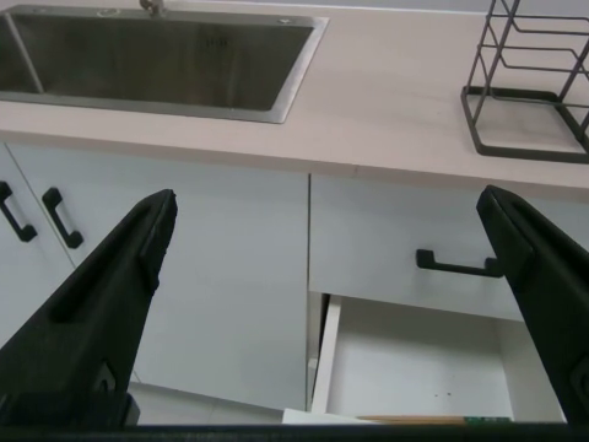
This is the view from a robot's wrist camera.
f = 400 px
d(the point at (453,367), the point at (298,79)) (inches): 20.3
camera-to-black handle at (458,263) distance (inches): 18.8
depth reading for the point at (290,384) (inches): 29.4
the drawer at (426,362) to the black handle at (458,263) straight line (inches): 10.3
